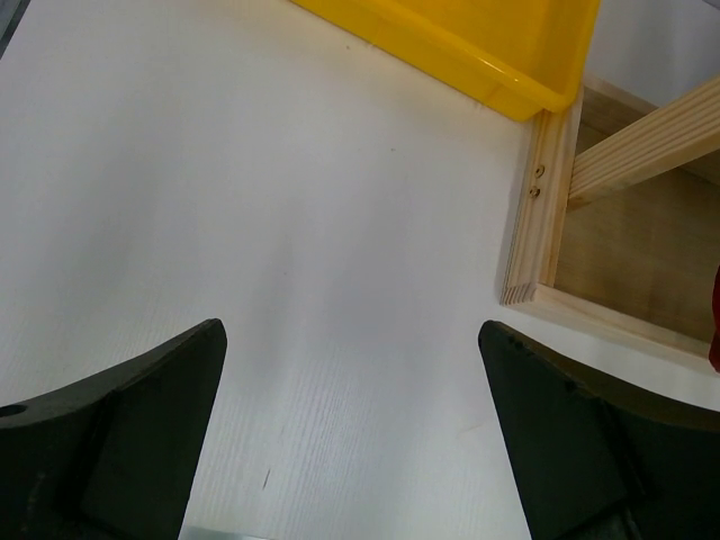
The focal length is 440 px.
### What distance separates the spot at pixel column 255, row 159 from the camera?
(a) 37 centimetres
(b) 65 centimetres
(a) 37 centimetres

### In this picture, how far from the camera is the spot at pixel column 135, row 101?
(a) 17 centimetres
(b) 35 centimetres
(b) 35 centimetres

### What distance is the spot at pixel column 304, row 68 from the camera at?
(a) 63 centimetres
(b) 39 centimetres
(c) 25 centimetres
(b) 39 centimetres

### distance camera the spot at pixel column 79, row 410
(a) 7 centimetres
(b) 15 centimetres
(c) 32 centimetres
(a) 7 centimetres

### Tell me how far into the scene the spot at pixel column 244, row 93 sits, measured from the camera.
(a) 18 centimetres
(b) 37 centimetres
(b) 37 centimetres

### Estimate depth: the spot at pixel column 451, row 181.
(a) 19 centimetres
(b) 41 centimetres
(b) 41 centimetres

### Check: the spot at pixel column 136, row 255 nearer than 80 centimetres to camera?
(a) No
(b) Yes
(b) Yes

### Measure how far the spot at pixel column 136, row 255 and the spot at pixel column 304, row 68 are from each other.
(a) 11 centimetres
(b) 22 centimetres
(b) 22 centimetres

